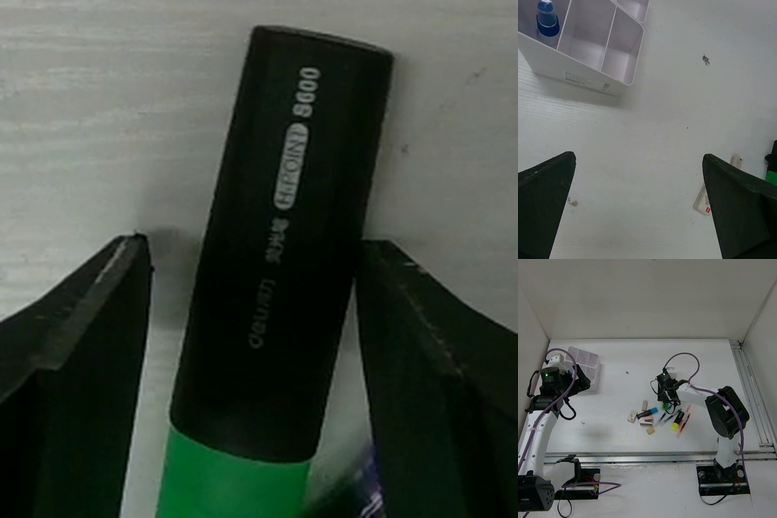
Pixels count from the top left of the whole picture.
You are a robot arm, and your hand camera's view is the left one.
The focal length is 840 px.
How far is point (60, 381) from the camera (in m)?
0.088
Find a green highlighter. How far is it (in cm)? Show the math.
Position in the image: (278, 315)
Endpoints: (191, 302), (341, 334)
Span in the image = sqrt((341 - 191)**2 + (334 - 302)**2) = 153 px
Physical span ~ 2.6 cm
Depth = focal length * physical span / span in the image = 840 * 2.6 / 153 = 14.3 cm
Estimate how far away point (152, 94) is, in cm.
14.4
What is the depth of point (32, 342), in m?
0.095
